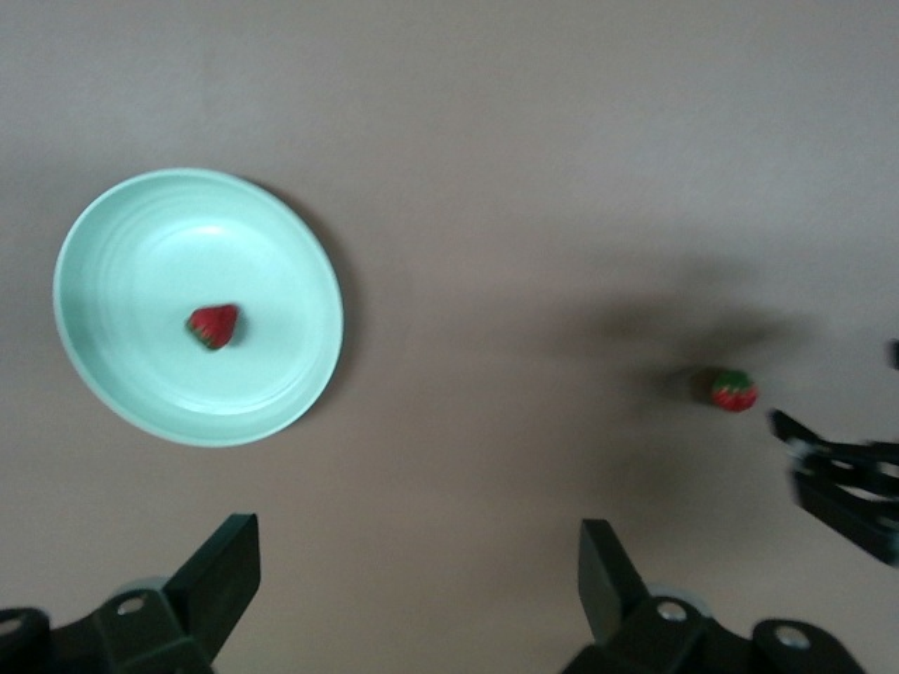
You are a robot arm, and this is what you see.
How far is the small red strawberry at x=211, y=323 from me, looking through this camera? -> 37.8 centimetres
Lining up with the small red strawberry at x=211, y=323 — what's the left/right and up/down move for the gripper? -> left: 15.9 centimetres, up: 5.7 centimetres
How far am I from the pale mint-green plate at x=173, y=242, measured at the fingertips? -> 32.3 centimetres
